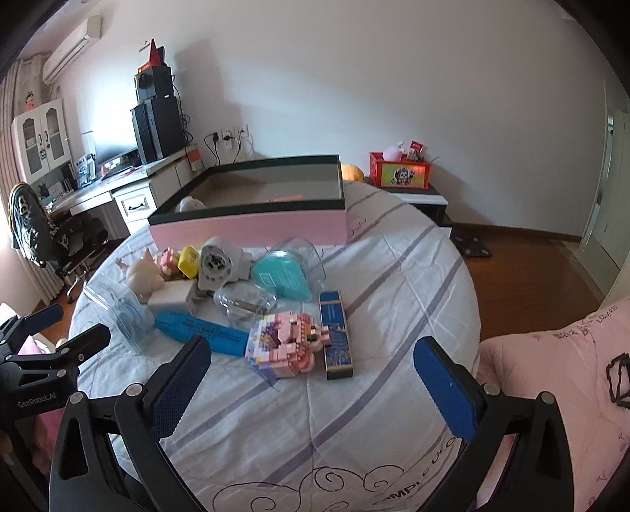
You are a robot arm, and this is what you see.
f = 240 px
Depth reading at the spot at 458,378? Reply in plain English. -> The depth is 6.7 centimeters.
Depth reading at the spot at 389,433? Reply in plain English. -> The depth is 12.6 centimeters.
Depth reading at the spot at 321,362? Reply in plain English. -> The depth is 17.3 centimeters.
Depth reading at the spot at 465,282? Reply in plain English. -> The depth is 22.6 centimeters.
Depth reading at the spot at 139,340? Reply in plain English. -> The depth is 18.3 centimeters.
